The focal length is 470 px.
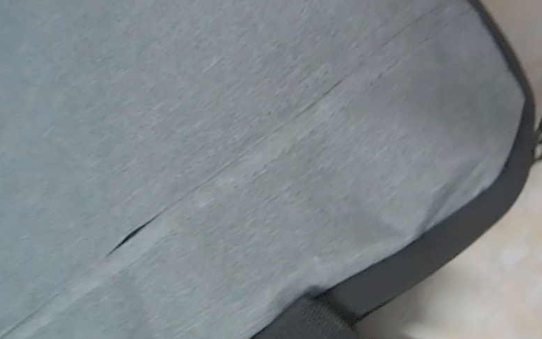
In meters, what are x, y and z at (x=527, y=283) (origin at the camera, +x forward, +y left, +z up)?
(0.186, -0.106, -0.044)

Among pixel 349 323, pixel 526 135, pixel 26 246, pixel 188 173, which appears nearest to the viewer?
pixel 526 135

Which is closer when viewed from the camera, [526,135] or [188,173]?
[526,135]

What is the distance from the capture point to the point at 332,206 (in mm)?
186

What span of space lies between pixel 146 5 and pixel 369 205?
0.459ft

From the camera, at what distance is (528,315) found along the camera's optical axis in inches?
7.34

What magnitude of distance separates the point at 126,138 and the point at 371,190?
12.2cm

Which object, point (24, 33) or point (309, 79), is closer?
point (309, 79)

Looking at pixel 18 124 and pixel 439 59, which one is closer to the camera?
pixel 439 59

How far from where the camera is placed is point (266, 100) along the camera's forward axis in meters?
0.199

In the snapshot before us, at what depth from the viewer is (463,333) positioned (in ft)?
0.655

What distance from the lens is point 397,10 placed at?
0.173 metres

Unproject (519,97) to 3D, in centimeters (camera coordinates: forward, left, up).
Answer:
(15.2, -8.7, 2.3)

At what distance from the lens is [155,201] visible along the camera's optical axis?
0.226 meters

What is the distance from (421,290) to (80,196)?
167 millimetres

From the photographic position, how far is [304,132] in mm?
190

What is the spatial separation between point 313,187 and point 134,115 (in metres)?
0.097

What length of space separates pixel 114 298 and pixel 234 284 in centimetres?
6.4

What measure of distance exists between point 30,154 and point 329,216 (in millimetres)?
168

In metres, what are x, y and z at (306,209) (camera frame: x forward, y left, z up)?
(0.191, -0.016, -0.014)

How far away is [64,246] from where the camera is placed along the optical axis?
0.828ft

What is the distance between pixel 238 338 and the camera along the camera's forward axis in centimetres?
20.5

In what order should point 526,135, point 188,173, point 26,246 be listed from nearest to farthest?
point 526,135 → point 188,173 → point 26,246
